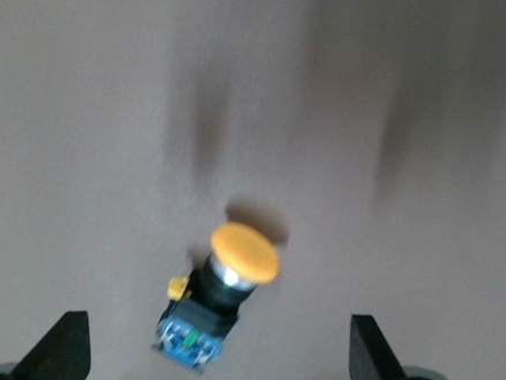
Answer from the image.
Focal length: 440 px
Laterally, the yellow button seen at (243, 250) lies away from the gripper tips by 0.7 centimetres to the right.
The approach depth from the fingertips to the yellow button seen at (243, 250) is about 5.4 centimetres.
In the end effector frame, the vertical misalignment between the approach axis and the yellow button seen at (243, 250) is 1.1 centimetres up.
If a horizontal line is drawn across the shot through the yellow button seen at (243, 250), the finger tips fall below it.
